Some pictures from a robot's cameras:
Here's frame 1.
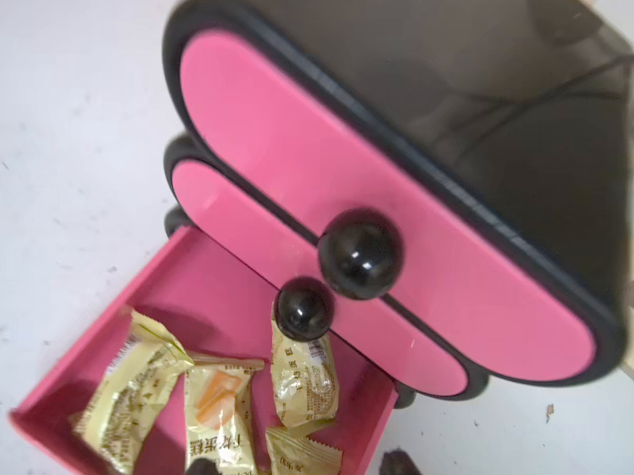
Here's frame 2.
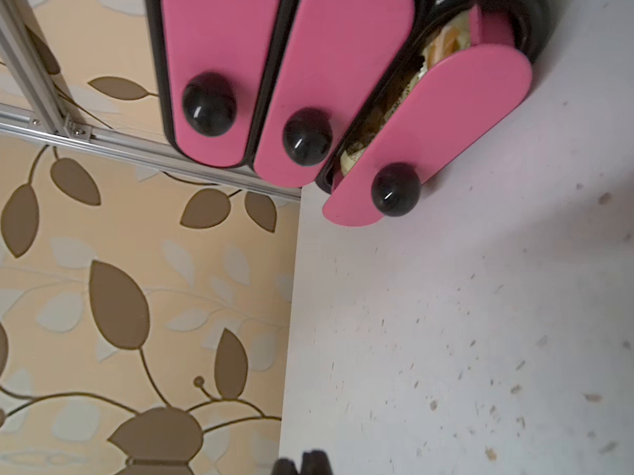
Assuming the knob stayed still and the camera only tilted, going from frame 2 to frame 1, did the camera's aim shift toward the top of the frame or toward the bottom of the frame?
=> Toward the top of the frame
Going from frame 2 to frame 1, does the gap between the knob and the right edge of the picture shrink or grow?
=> Shrink
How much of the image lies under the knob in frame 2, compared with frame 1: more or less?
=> More
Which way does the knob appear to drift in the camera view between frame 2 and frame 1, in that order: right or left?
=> Right
